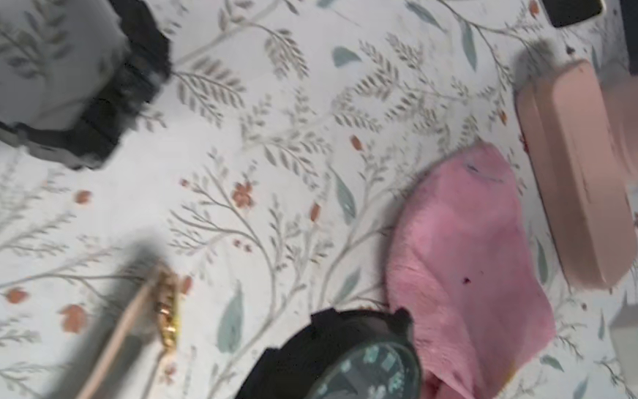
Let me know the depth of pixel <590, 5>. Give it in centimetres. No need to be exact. 43 centimetres from the camera.
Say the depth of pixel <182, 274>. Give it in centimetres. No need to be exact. Depth: 22 centimetres.
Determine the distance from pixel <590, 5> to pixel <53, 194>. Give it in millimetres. Approximately 423 millimetres.
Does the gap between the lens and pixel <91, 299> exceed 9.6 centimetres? Yes
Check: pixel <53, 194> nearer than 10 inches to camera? Yes
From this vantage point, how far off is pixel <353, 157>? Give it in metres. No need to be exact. 0.30 metres.
